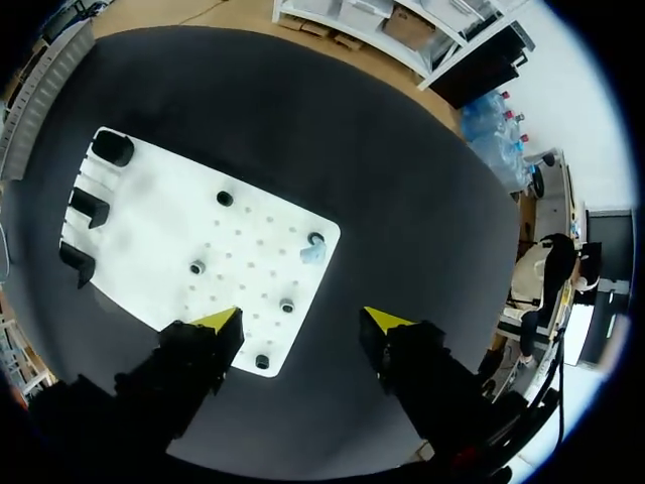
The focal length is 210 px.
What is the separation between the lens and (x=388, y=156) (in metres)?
0.201

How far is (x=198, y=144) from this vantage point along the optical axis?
164 millimetres

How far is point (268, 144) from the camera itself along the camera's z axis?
0.177 meters

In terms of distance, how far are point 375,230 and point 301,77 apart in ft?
0.590

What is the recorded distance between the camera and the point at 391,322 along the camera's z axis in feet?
0.303

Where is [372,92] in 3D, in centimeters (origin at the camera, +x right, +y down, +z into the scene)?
(7.3, -16.6, 19.9)

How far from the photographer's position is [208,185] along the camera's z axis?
16.0 centimetres

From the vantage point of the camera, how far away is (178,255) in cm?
15.5

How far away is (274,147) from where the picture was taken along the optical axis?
178 millimetres

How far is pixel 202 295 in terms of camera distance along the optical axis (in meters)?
0.159

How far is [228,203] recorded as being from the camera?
0.516 ft

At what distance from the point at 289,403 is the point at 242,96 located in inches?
12.89

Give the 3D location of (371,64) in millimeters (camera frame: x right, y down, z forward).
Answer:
(404, -1121, 1016)

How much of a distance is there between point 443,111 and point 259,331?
5.584 ft

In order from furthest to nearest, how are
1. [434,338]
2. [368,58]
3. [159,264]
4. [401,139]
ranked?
1. [368,58]
2. [401,139]
3. [159,264]
4. [434,338]

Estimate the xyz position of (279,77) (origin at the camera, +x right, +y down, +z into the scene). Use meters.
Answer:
(-0.031, -0.167, 0.178)

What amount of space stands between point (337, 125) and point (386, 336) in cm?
18.7

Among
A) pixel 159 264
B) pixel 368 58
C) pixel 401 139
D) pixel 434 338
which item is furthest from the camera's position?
pixel 368 58

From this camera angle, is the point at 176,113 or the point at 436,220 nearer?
the point at 176,113

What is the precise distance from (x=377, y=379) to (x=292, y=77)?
13.92 inches

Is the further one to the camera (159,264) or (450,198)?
(450,198)

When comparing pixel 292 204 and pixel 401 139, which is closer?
pixel 292 204

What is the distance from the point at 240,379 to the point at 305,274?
0.131 metres
